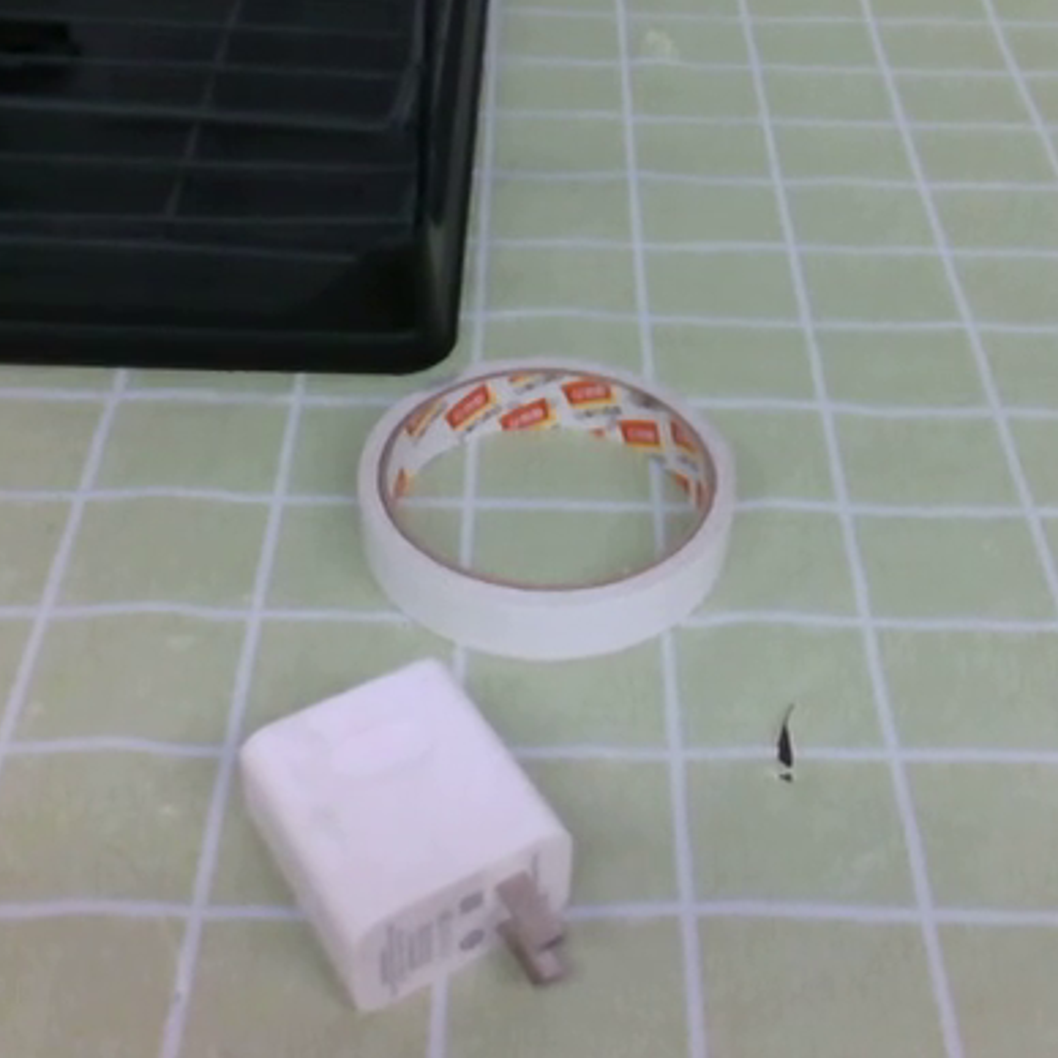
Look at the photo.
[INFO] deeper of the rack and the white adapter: The rack
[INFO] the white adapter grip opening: 0.051 metres
